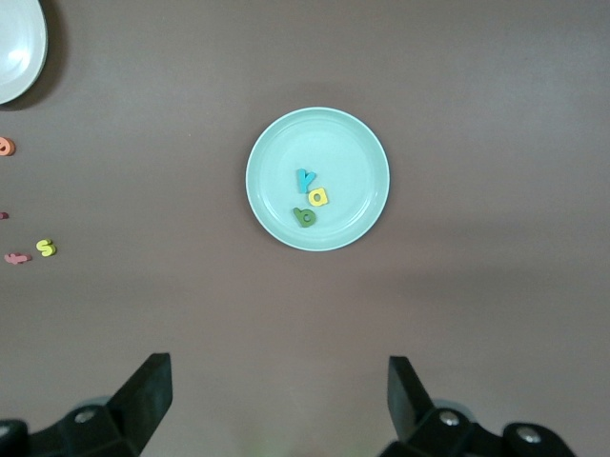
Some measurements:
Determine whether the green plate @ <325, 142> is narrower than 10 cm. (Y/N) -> N
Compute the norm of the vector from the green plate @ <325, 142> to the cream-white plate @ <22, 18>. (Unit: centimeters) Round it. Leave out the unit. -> 43
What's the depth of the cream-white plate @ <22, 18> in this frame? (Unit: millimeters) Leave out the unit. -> 479
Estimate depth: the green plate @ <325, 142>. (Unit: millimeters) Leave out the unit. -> 515
